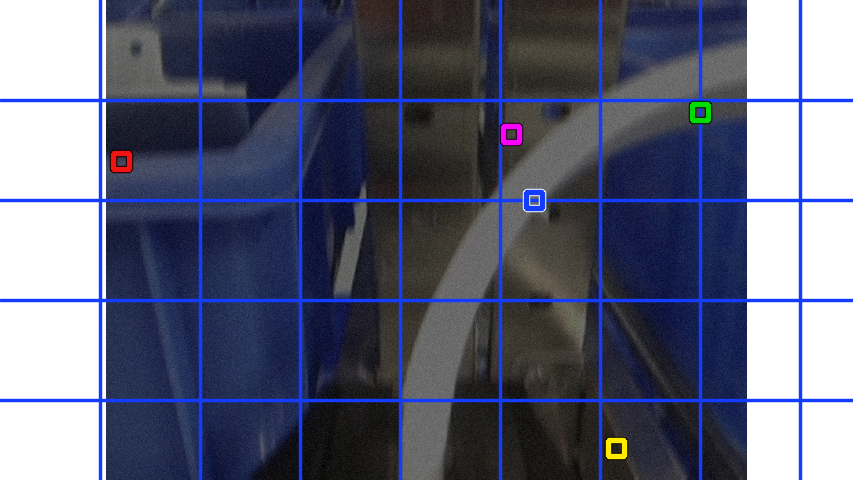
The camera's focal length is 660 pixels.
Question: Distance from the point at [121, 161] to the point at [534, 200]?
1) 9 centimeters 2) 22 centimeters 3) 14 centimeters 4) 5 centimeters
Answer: 3

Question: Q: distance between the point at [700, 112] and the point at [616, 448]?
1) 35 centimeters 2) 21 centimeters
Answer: 2

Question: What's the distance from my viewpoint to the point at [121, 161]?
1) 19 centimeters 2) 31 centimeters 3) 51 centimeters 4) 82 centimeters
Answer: 1

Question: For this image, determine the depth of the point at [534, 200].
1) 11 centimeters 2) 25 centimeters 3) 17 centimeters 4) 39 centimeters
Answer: 1

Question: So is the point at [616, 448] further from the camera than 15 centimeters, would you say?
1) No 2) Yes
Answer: 2

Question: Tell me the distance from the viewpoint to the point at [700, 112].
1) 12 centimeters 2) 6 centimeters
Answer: 1

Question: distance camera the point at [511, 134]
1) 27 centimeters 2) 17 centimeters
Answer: 1

